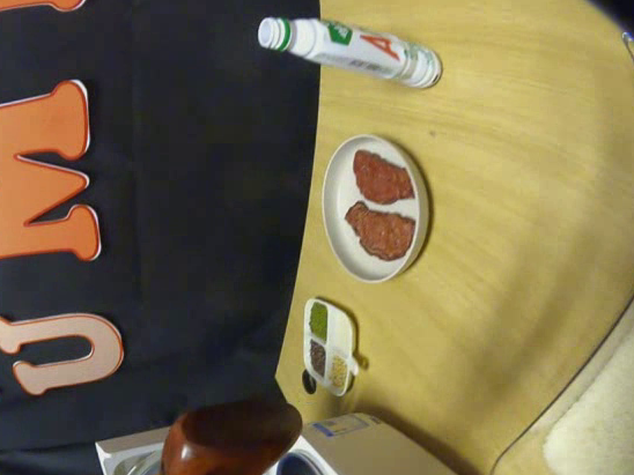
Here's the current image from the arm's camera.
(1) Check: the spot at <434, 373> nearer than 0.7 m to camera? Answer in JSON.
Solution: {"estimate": true}
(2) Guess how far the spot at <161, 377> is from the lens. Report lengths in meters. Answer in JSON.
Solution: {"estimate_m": 0.806}
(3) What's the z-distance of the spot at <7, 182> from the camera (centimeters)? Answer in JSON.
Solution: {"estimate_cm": 45.1}
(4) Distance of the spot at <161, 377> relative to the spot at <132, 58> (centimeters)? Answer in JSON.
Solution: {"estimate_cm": 82.1}
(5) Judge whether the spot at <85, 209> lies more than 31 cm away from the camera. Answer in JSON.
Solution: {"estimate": true}
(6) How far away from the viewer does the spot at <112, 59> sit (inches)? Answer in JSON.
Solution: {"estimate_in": 18.1}
